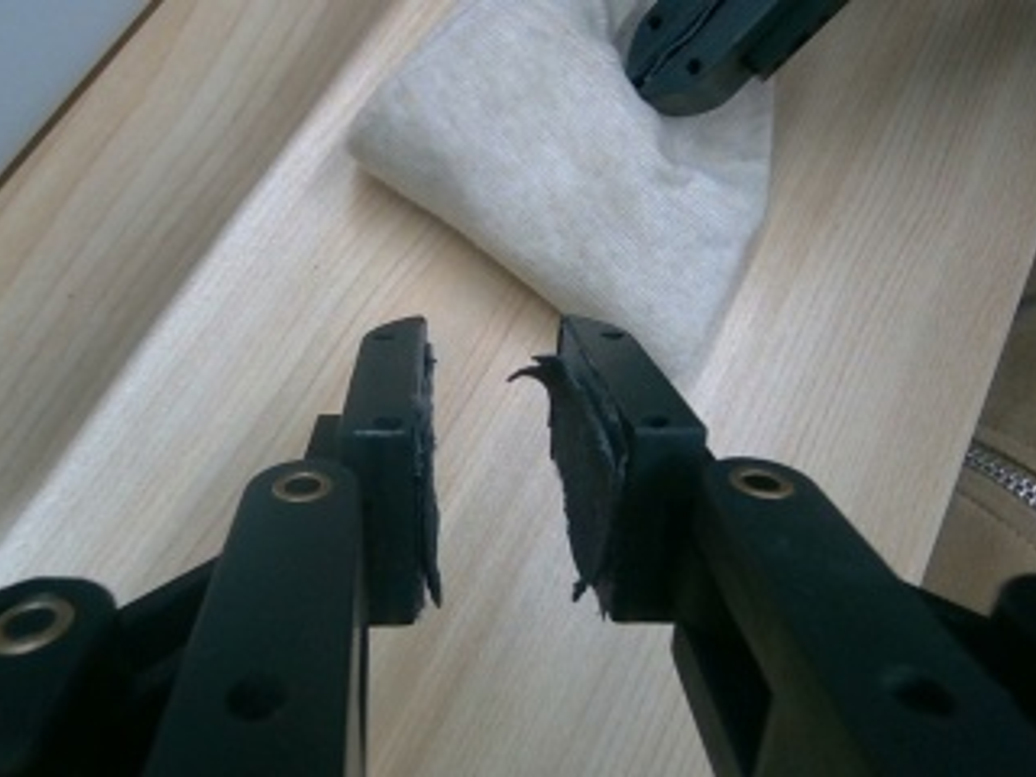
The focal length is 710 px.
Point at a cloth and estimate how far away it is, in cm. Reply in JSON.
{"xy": [603, 192], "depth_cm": 14.4}
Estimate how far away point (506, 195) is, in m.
0.14
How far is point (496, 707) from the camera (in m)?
0.14
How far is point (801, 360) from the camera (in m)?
0.17
